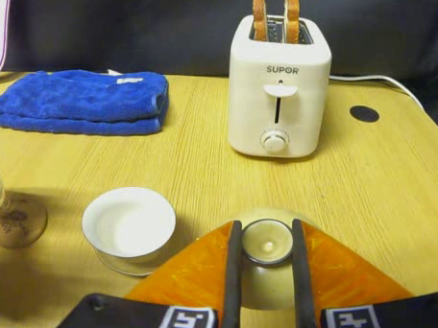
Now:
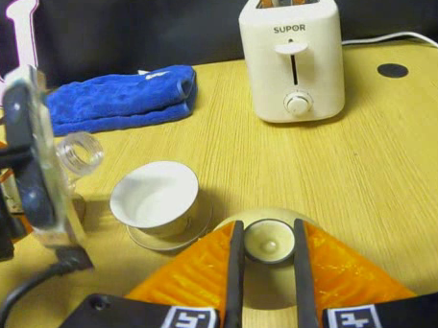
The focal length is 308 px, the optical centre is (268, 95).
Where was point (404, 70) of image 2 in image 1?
[375, 115]
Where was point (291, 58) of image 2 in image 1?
[277, 99]
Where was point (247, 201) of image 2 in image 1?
hidden
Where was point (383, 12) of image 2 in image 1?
[364, 54]
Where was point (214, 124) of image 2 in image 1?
[185, 146]
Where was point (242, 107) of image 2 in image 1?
[214, 132]
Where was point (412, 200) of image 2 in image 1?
[372, 247]
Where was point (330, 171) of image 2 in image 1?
[298, 211]
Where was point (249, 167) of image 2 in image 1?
[218, 197]
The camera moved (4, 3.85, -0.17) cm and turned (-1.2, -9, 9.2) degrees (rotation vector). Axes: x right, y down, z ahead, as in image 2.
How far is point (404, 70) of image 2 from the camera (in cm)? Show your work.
In image 1: (375, 115)
Lens distortion: too large to triangulate
Depth: about 50.3 cm
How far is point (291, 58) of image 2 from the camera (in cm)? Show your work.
In image 1: (277, 99)
Lens distortion: too large to triangulate
Depth: about 36.1 cm
